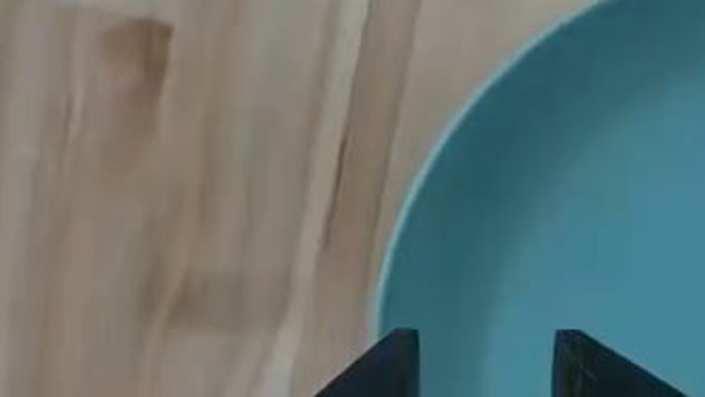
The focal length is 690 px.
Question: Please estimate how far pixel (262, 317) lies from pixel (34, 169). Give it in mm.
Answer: 66 millimeters

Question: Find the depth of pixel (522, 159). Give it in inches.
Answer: 6.5 inches

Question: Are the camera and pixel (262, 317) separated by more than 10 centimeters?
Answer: yes

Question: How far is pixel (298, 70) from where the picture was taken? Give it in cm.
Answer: 17.3 centimeters

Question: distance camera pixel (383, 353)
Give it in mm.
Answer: 93 millimeters

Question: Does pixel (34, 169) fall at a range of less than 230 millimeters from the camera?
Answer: yes

